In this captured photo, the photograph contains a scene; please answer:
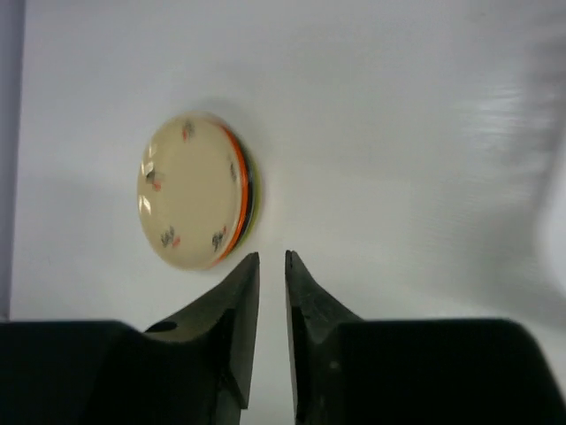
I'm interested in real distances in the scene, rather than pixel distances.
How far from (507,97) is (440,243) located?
0.376ft

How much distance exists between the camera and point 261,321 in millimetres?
341

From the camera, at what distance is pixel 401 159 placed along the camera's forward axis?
0.281 meters

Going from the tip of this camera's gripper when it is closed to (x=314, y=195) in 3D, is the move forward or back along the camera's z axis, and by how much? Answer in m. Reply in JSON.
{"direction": "forward", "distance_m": 0.166}

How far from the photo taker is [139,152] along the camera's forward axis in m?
0.410

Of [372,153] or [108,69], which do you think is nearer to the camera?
[372,153]

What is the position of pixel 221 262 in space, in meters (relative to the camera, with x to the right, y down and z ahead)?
(-0.065, 0.049, 0.361)

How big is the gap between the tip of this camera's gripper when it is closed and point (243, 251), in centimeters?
20.2

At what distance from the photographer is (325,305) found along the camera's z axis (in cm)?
8.8

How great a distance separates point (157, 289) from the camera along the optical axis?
400 millimetres

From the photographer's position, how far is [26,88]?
0.506 metres

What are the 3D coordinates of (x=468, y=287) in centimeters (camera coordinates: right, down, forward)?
(13.9, 5.5, 26.2)

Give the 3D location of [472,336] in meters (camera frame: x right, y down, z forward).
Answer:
(0.017, 0.011, 0.032)

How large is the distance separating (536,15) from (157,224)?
0.359 meters

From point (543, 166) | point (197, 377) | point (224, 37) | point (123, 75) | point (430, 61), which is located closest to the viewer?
point (197, 377)

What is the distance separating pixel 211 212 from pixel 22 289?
1.338 ft

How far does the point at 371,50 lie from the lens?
11.36 inches

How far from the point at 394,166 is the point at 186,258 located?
207 millimetres

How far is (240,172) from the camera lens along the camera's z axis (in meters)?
0.307

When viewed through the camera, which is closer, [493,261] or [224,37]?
[493,261]

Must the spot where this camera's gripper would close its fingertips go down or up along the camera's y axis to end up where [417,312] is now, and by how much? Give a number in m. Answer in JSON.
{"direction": "down", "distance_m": 0.058}

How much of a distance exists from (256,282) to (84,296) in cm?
42.5

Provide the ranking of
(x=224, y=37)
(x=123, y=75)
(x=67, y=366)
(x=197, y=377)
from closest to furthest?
(x=67, y=366) < (x=197, y=377) < (x=224, y=37) < (x=123, y=75)

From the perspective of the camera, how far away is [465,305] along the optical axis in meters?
0.263

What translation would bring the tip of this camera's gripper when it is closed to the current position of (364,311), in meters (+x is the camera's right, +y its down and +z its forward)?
(0.073, 0.062, 0.147)

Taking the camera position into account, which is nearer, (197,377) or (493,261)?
(197,377)

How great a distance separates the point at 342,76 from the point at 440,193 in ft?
0.421
